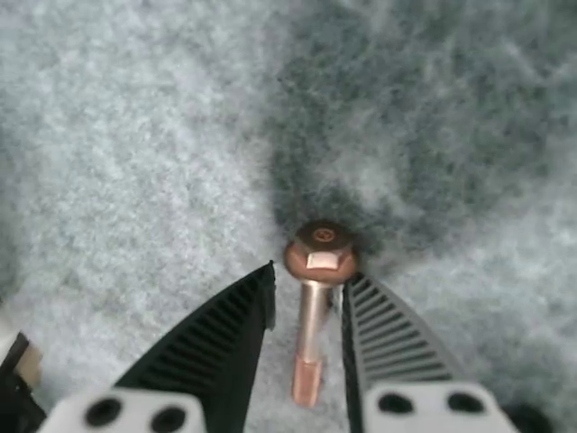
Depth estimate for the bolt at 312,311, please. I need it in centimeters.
Its depth is about 11 cm.
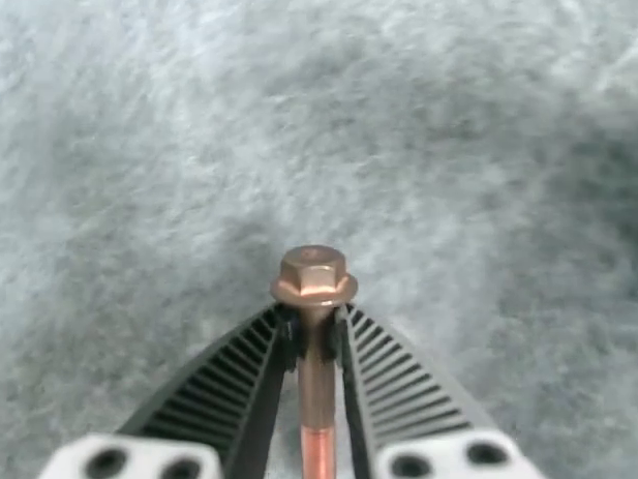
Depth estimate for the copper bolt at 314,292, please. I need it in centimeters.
Its depth is about 11 cm.
